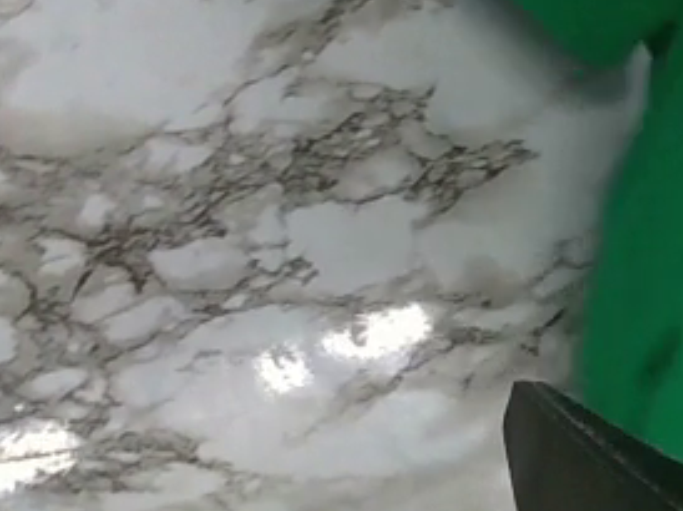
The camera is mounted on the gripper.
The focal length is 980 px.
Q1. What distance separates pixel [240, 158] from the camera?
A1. 0.419 m.

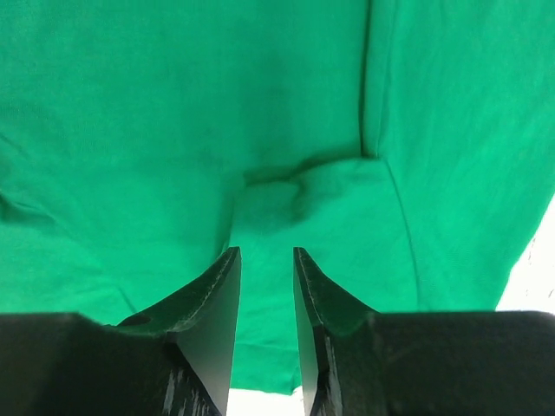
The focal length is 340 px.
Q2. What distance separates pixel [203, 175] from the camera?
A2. 0.187 m.

